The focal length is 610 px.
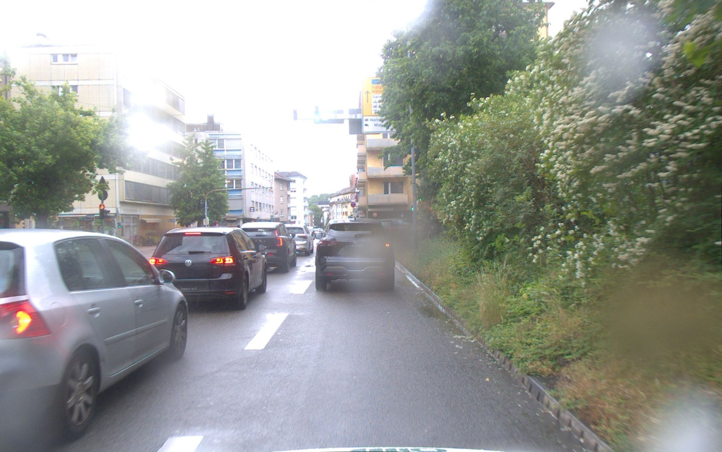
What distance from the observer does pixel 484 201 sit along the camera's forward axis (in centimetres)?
1101

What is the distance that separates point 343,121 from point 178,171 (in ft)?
150

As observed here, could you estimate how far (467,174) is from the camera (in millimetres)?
11190

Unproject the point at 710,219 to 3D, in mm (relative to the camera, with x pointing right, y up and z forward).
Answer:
(2805, 26, 4965)

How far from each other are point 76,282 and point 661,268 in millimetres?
4646

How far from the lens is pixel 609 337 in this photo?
5127 millimetres

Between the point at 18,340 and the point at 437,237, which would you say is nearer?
the point at 18,340

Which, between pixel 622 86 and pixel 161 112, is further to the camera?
pixel 161 112

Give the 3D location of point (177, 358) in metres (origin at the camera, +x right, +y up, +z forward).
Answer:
(-2.12, -1.45, 6.81)

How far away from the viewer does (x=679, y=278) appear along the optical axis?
4.76 metres

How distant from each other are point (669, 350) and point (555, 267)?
377cm

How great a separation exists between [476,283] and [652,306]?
12.9 ft

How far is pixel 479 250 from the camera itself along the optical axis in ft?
36.9

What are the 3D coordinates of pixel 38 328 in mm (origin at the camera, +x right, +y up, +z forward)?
(-2112, -648, 3903)

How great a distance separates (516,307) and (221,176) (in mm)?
70260

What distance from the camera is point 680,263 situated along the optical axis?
16.8 ft

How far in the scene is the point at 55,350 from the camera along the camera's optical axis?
3.90m

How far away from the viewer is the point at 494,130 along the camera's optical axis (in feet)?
32.1

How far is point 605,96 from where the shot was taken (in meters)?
6.45

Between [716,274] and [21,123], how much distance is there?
2982 cm

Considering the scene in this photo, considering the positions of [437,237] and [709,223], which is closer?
[709,223]

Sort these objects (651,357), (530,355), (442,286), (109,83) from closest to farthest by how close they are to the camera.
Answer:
(651,357), (530,355), (442,286), (109,83)

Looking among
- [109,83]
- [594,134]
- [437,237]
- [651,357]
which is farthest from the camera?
[109,83]
